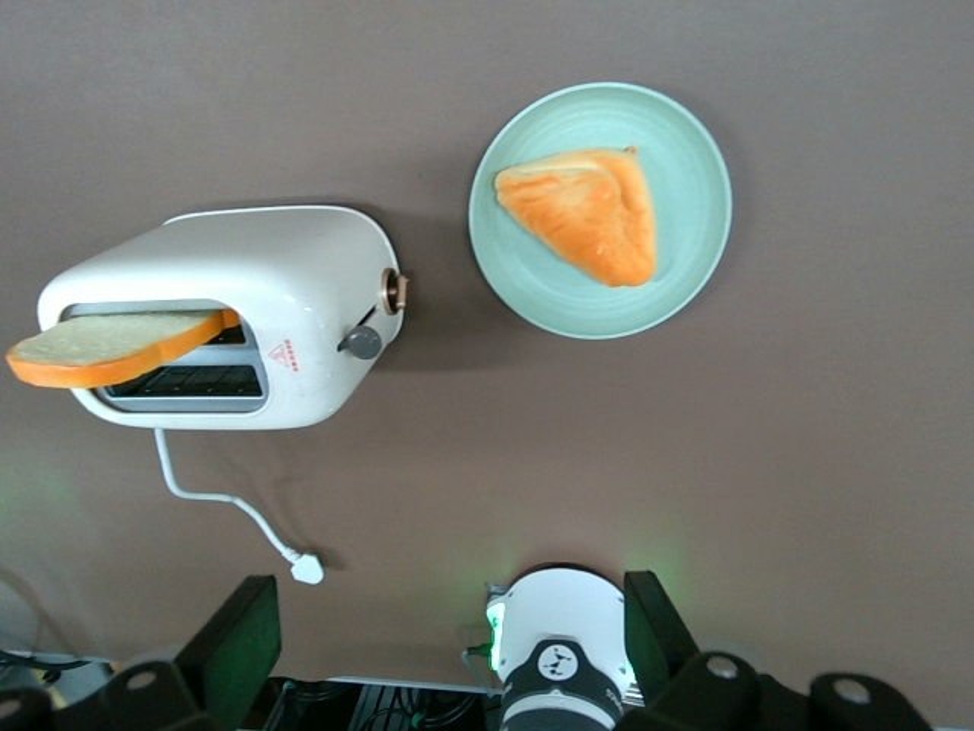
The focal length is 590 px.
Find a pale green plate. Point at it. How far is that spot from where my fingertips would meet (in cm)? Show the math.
Where the fingertips would meet: at (456, 568), depth ~ 15.5 cm
Pale green plate: at (693, 210), depth ~ 45.0 cm
Ahead = object depth - fingertip depth = 45.0 - 15.5 = 29.5 cm
Right of the fingertips ~ 16.3 cm
Down from the fingertips ~ -17.3 cm
Total distance = sqrt(ahead**2 + right**2 + down**2) = sqrt(29.5**2 + 16.3**2 + (-17.3)**2) = 37.9 cm
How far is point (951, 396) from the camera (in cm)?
50.1
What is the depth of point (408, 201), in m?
0.492
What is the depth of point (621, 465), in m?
0.586
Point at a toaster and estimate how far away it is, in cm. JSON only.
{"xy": [292, 274], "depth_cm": 37.8}
